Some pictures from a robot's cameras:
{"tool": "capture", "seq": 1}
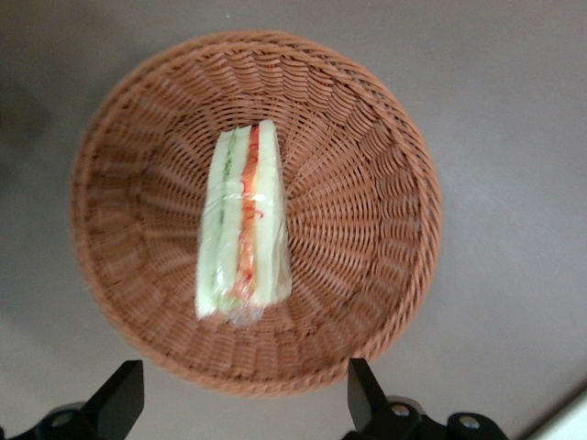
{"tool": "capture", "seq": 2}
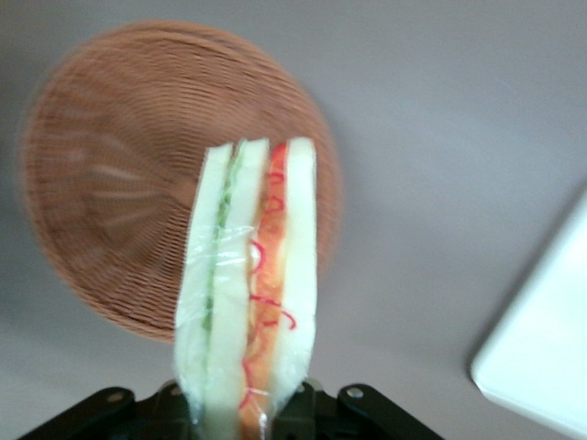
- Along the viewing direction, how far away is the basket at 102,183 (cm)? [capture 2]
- 36.5 centimeters.
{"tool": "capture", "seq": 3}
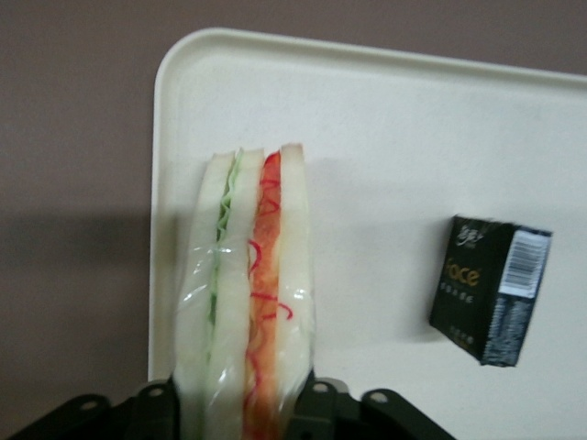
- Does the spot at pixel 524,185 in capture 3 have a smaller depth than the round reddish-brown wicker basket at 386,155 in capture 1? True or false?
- True.
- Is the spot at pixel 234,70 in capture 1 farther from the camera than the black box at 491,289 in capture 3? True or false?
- True.
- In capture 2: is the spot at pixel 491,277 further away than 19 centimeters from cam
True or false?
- True.
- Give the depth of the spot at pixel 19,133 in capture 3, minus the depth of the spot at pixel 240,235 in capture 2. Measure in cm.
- 7.1 centimeters.
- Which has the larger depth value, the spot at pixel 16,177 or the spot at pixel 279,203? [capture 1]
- The spot at pixel 16,177.
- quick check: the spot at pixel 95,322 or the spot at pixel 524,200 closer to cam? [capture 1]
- The spot at pixel 524,200.
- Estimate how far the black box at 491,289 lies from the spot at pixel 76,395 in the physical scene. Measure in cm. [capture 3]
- 23.9 centimeters.
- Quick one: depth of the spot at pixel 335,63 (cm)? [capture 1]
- 25.1 centimeters.
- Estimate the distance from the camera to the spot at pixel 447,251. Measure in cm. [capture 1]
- 32.8 centimeters.
